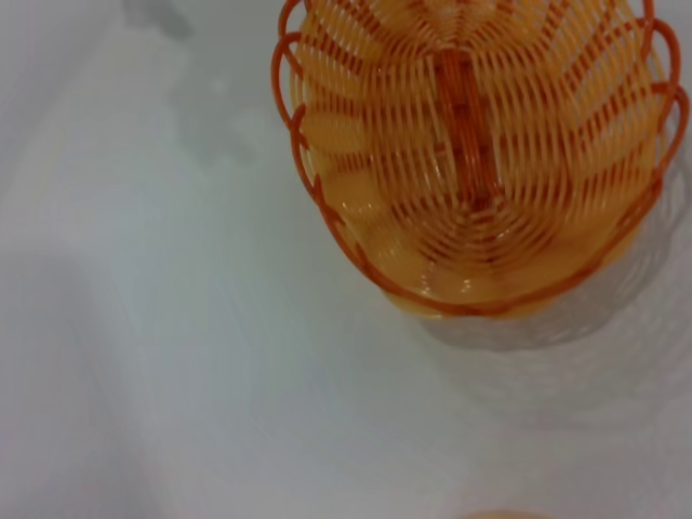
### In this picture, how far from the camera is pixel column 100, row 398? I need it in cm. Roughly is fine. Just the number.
27

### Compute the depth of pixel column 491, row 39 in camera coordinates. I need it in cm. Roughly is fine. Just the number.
28

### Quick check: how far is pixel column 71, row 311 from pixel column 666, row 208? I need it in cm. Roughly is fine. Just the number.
25

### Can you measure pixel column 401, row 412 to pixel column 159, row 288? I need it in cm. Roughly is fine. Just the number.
12

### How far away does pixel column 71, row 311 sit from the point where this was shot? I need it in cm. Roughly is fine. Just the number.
29

